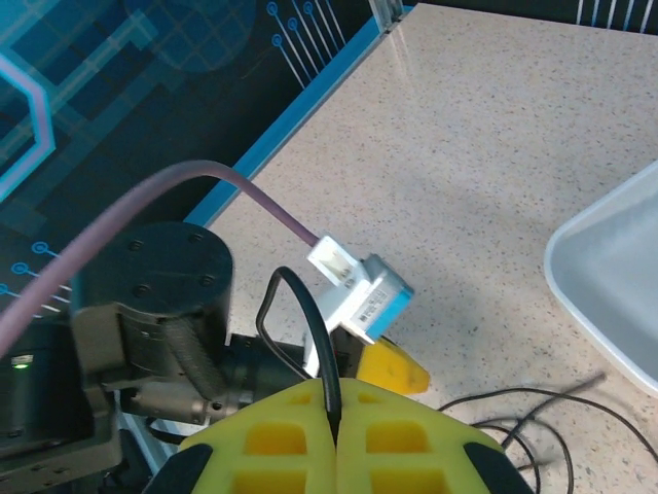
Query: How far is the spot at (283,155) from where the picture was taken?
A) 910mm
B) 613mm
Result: B) 613mm
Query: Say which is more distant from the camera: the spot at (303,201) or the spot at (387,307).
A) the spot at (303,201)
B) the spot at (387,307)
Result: A) the spot at (303,201)
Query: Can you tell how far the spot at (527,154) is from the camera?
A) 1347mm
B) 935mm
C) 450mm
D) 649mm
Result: C) 450mm
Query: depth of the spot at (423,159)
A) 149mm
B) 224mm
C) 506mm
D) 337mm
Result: C) 506mm
